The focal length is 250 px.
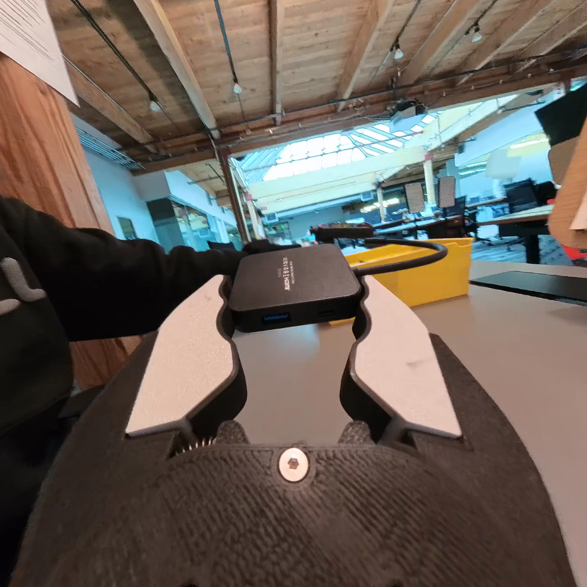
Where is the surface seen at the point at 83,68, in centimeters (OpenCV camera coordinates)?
(-251.3, -269.6, 294.9)

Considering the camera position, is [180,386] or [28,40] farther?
[28,40]

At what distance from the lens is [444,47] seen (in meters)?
4.05

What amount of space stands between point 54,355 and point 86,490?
1.204 ft

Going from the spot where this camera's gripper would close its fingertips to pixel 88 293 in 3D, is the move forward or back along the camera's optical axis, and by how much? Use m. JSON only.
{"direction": "forward", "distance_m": 0.203}

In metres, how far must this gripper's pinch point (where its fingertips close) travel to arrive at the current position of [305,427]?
0.15

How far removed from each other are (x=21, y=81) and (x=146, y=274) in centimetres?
72.8

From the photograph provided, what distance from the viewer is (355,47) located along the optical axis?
357.3 cm

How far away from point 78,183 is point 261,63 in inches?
161.00

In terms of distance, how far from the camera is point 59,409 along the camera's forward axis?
0.31 meters

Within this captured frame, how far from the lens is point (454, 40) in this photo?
3937 mm

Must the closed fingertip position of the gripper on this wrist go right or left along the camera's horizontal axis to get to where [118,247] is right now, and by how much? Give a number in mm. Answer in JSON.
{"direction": "left", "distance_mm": 271}

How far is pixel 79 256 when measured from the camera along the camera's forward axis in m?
0.34

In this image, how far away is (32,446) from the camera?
0.26 metres

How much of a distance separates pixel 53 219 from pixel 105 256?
3.08 inches

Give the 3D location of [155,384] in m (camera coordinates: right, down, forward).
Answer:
(-0.039, 0.026, 0.070)

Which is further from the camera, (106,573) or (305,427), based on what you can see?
(305,427)

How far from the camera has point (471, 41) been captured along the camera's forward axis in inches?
160.28

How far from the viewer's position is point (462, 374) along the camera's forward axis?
7.3cm

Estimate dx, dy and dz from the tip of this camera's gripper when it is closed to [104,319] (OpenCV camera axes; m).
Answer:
(-0.285, 0.046, 0.226)

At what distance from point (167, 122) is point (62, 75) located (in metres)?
4.52

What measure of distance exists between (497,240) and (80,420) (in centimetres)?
649.9

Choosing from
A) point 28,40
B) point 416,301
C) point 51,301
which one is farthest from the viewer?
point 28,40

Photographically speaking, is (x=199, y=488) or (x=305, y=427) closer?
(x=199, y=488)

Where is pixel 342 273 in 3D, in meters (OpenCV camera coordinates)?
(0.024, -0.010, 0.119)

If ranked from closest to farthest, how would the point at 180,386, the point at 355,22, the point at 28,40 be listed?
the point at 180,386, the point at 28,40, the point at 355,22

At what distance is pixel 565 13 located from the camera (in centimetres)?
391.5
